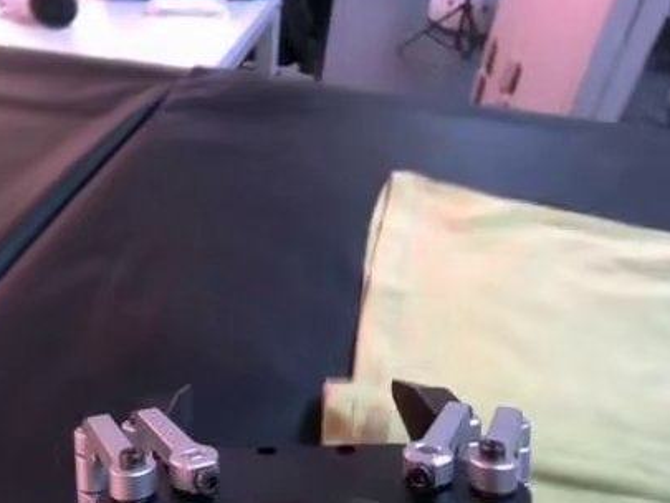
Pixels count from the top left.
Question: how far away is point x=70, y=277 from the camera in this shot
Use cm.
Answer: Roughly 34.0cm.

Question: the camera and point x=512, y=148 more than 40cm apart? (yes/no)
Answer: Yes.

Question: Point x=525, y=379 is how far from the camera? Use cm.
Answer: Roughly 30.9cm.

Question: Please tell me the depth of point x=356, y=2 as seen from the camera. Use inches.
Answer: Roughly 156.8in.

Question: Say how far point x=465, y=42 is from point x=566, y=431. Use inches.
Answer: Roughly 139.1in.

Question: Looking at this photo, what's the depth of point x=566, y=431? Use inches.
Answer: Roughly 11.5in.

